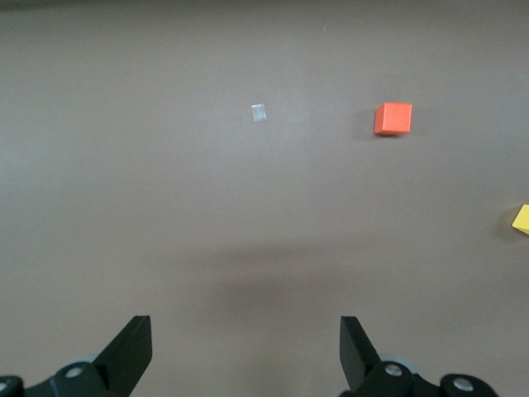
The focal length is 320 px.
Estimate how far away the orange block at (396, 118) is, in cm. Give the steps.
Physical size ≈ 6.0 cm
Endpoints: (375, 118), (411, 118)
Size in pixels = 411 - 375 = 36 px
Depth = focal length · physical size / size in pixels = 320 · 6.0 / 36 = 53.3 cm
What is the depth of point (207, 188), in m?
0.63
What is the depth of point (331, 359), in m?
0.66
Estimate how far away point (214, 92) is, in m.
0.61
